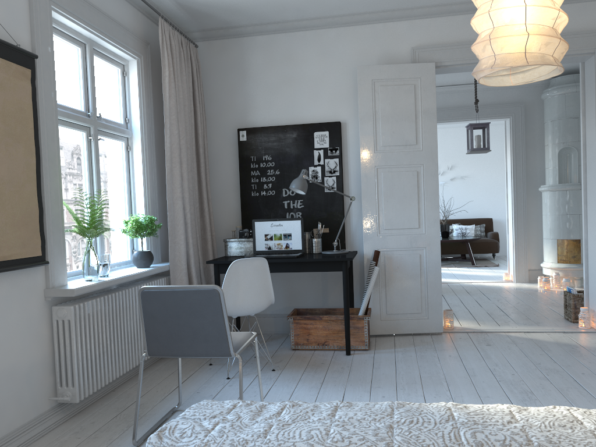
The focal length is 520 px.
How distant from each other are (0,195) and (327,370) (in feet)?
7.56

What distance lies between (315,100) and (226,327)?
2814 mm

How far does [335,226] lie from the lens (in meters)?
4.63

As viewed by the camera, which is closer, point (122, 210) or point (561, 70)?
point (561, 70)

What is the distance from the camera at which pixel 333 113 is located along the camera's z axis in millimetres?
4643

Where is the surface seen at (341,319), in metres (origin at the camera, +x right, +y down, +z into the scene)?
(0.35, 0.68, 4.09)

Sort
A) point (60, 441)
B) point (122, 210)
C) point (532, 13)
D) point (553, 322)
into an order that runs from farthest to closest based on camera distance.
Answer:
1. point (553, 322)
2. point (122, 210)
3. point (60, 441)
4. point (532, 13)

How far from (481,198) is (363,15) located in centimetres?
757

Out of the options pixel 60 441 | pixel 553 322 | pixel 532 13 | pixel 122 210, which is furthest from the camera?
pixel 553 322

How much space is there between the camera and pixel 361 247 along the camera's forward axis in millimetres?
4655

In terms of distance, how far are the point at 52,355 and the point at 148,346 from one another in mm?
745

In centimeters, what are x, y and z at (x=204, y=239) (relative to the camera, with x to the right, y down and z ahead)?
(-83, 6, 458)

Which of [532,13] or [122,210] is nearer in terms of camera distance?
[532,13]

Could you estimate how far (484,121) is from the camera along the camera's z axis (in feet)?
24.3

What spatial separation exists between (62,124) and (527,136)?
20.3 feet

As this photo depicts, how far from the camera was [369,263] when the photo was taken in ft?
14.7

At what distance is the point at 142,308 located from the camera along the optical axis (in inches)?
97.6

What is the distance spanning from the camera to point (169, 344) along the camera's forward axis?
2509mm

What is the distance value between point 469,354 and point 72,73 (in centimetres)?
342

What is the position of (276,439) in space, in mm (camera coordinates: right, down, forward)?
(-50, 472, 1182)

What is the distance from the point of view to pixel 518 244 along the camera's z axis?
7.24 m

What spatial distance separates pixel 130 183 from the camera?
4.03 metres

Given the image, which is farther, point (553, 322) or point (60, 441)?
point (553, 322)
